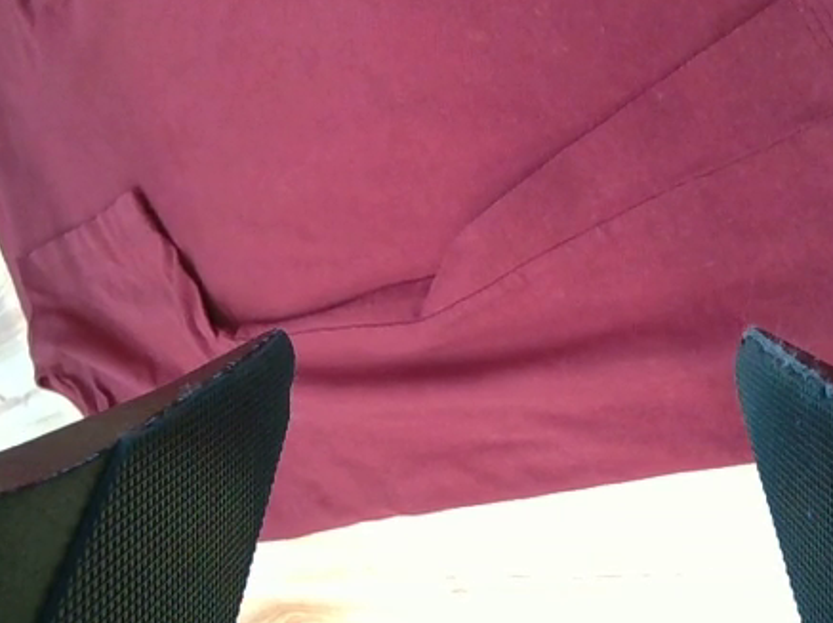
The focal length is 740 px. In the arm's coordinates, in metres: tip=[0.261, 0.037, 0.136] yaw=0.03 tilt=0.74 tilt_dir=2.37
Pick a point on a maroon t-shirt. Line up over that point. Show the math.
Maroon t-shirt: at (511, 96)
Spot straight below the gripper: (714, 196)
Error right in the picture: about -0.079 m
Error up in the picture: about 0.026 m
Picture right, in the arm's axes = (cos(yaw), sin(yaw)) = (cos(0.03), sin(0.03)) = (1.000, 0.030)
Picture up, in the arm's axes = (-sin(yaw), cos(yaw)) = (-0.030, 1.000)
Move = error right * picture right + error up * picture up = -0.079 * (1.000, 0.030) + 0.026 * (-0.030, 1.000) = (-0.080, 0.024) m
New position = tip + move = (0.261, 0.037) + (-0.080, 0.024) = (0.181, 0.061) m
Length of the move = sqrt((-0.080)^2 + 0.024^2) = 0.084 m
Lined up before the move (within 0.02 m)? 0.084 >= 0.02, so no
